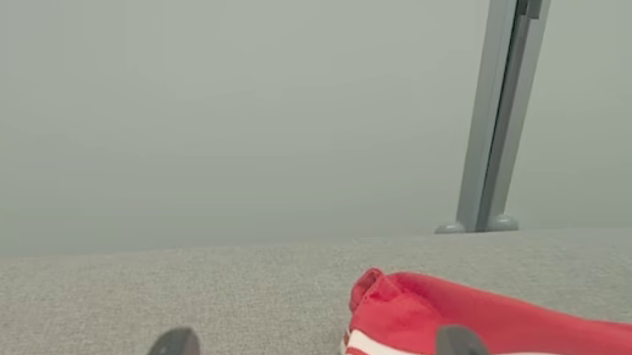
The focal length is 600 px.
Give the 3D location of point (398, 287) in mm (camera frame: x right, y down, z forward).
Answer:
(37, 49, 263)

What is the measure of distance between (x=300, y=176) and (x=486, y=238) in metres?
0.312

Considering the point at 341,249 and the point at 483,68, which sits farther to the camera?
the point at 483,68

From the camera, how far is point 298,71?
25.77 inches

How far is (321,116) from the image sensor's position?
0.674 m

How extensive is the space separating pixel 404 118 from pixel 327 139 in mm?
88

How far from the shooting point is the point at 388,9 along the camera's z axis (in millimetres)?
645

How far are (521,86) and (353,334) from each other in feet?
1.757

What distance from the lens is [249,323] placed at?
0.994 ft

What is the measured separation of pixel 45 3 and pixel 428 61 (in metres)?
0.379

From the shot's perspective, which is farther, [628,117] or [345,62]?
[628,117]

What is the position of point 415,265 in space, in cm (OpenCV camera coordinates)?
(6.2, 5.5, 37.1)

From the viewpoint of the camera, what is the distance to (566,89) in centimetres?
70.8

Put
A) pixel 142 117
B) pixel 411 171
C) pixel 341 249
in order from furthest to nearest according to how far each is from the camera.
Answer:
pixel 411 171
pixel 142 117
pixel 341 249

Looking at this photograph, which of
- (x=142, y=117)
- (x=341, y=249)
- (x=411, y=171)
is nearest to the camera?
(x=341, y=249)

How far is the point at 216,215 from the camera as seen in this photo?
698mm

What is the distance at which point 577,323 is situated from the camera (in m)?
0.201

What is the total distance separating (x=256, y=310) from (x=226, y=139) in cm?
37.3

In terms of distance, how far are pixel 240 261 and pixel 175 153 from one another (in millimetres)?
310

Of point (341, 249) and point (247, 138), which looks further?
point (247, 138)

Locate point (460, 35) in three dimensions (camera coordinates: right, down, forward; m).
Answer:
(0.151, -0.145, 0.665)

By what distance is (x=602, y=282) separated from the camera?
349 mm

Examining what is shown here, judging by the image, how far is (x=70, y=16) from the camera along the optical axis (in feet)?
1.996
